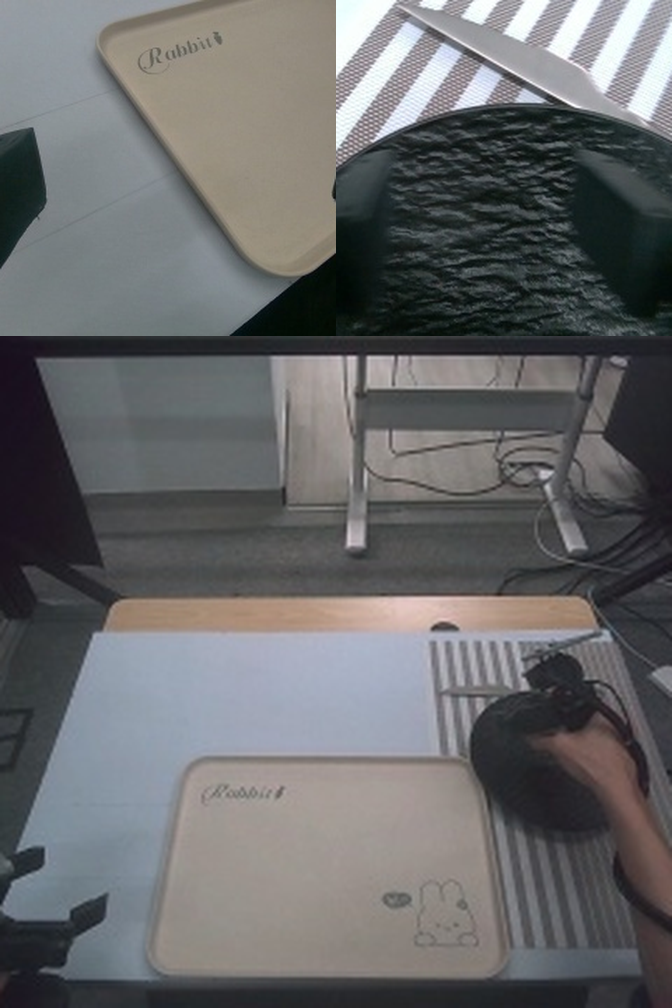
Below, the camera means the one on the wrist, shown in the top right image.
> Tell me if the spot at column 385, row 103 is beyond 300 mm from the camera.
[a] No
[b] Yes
[a]
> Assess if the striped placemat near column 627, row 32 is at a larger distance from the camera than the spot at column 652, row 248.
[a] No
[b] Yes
[b]
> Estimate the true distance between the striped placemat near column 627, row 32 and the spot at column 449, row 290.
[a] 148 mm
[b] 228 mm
[a]
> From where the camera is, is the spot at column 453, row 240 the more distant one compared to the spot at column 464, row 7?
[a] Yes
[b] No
[b]
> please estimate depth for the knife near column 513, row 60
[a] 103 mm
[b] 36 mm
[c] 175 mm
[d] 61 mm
[c]
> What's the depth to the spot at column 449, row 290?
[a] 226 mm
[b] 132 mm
[b]
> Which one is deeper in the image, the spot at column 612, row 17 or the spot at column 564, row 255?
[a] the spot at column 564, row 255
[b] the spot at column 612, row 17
[b]
